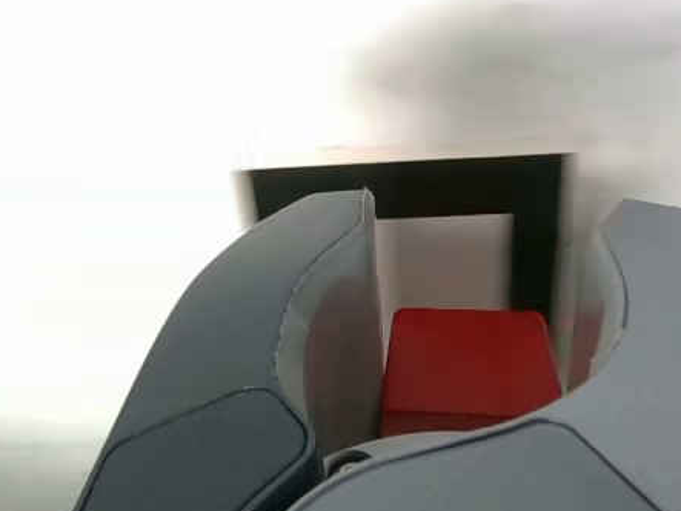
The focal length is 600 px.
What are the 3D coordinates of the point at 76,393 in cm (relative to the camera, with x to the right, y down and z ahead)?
(-10.0, 5.2, 23.1)

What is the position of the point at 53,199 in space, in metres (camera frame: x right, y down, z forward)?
(-0.091, -0.018, 0.194)

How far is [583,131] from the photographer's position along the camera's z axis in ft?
0.545

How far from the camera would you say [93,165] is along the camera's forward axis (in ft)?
0.614

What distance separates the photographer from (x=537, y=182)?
0.175 meters

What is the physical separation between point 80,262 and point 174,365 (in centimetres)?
13.9

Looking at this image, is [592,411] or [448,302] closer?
[592,411]

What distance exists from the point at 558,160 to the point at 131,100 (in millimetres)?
125

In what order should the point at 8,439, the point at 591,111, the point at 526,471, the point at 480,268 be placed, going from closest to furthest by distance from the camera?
the point at 526,471, the point at 591,111, the point at 480,268, the point at 8,439

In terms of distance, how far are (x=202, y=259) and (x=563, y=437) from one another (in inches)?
6.12

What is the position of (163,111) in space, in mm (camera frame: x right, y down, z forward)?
(-51, -42, 177)

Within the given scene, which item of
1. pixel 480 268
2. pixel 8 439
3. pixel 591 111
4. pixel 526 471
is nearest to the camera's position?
pixel 526 471

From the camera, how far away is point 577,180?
0.173 metres

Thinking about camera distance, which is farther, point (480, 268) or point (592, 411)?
point (480, 268)

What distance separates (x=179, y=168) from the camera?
18.4 centimetres

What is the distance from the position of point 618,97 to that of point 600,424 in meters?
0.128

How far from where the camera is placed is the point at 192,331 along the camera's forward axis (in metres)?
0.086

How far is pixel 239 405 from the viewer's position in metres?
0.074

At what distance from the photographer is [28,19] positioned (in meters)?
0.169

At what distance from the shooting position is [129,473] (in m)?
0.068

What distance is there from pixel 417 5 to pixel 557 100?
4.7 centimetres

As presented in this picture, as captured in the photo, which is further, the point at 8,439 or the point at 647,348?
the point at 8,439

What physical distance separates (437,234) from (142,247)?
9.5cm
